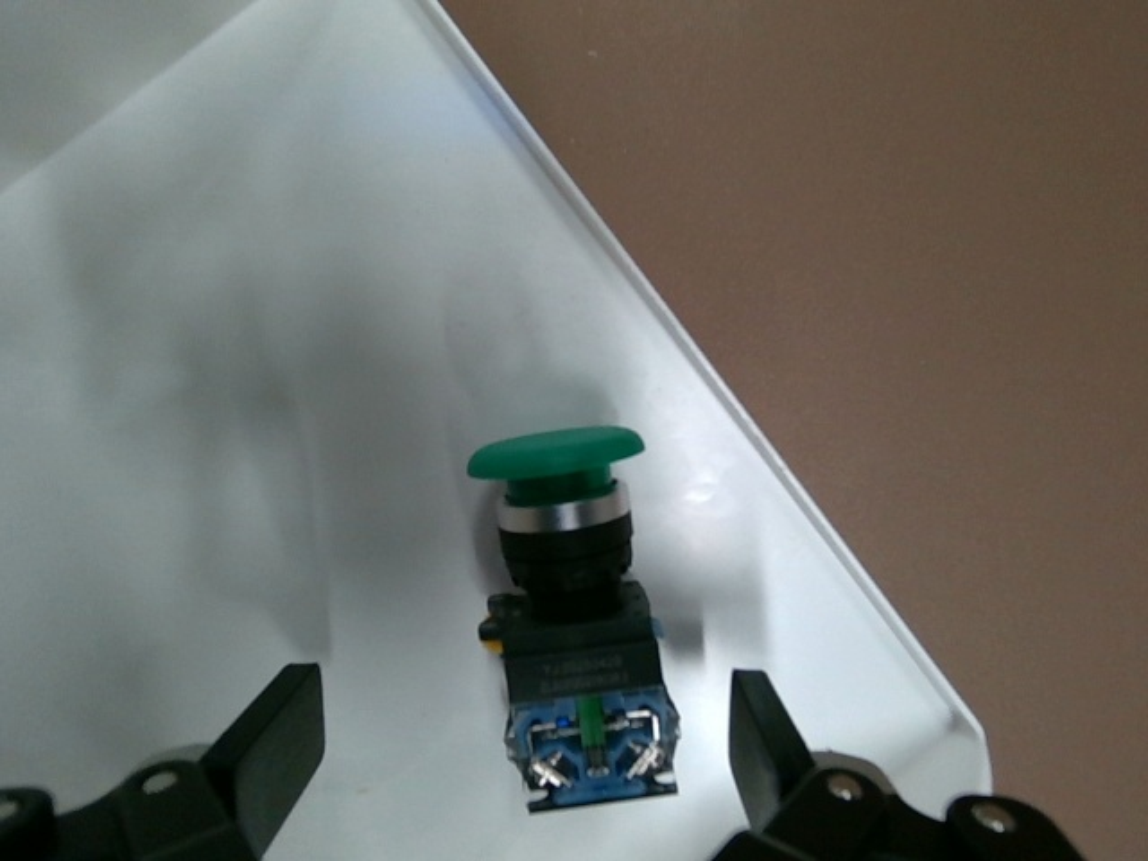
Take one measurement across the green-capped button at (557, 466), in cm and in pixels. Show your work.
Real span ≈ 3.4 cm
Opposite edges: (476, 478), (634, 455)
Apparent span = √((634 - 476)² + (478 - 455)²) = 160 px
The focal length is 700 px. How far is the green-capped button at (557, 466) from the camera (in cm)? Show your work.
Depth = focal length × real span / apparent span = 700 × 3.4 / 160 = 14.9 cm
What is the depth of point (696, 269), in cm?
18.7
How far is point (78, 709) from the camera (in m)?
0.171
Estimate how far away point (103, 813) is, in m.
0.102
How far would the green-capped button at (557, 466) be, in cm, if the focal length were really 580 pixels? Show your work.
Depth = focal length × real span / apparent span = 580 × 3.4 / 160 = 12.3 cm
